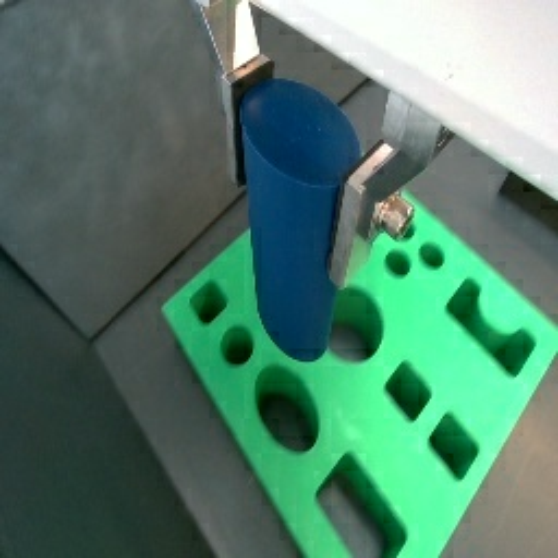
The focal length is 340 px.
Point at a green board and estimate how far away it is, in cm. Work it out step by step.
Position in the image: (452, 358)
Endpoints: (258, 472), (475, 255)
Apparent size = √((475 - 258)² + (472 - 255)²) = 307 px
Physical size ≈ 22.9 cm
Depth = focal length · physical size / apparent size = 340 · 22.9 / 307 = 25.4 cm
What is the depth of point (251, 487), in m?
0.271
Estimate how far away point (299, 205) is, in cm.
12.6
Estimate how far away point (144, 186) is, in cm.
34.1
